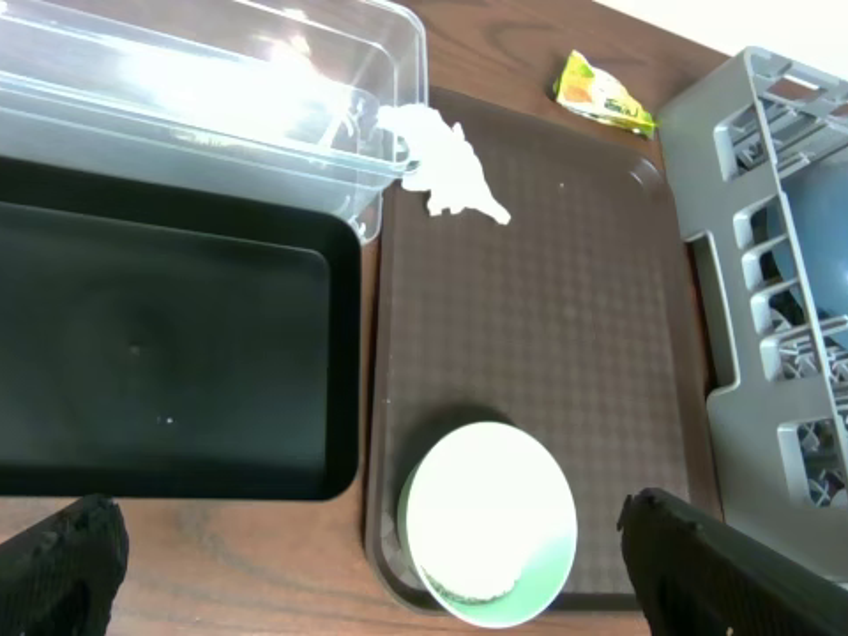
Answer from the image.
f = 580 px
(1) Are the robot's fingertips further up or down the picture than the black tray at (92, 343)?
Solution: The robot's fingertips are further down in the picture.
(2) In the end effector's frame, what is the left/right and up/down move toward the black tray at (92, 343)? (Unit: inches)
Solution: In the gripper's frame, pointing the fingers straight at the black tray at (92, 343) calls for a shift of 6.7 inches to the left and 3.7 inches down.
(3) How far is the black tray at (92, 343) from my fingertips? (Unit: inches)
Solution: Measured at the fingertips, my distance to the black tray at (92, 343) is 12.0 inches.
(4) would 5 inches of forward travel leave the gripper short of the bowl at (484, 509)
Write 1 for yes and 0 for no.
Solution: 1
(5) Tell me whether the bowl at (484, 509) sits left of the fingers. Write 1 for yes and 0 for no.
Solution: 0
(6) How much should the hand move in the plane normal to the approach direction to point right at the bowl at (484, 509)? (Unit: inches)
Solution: In the gripper frame, pointing the fingers straight at the bowl at (484, 509) calls for a shift of 3.1 inches to the right and 8.4 inches down.
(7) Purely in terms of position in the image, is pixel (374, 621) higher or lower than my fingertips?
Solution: In the image, pixel (374, 621) appears lower than the fingertips.
